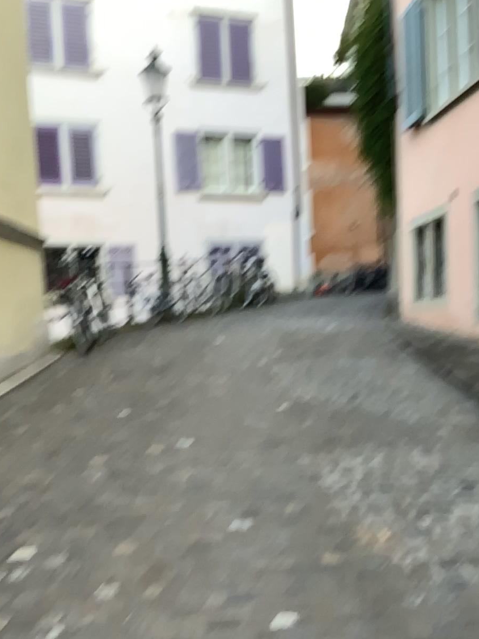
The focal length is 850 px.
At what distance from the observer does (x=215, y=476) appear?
4.54 meters

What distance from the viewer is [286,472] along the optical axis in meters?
4.62

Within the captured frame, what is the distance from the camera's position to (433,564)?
3350 millimetres

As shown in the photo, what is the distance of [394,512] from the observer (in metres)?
3.97

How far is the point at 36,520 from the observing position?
12.5ft

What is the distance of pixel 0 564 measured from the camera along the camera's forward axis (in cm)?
333

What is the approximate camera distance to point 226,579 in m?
3.20

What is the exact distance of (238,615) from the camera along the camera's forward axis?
9.48 ft
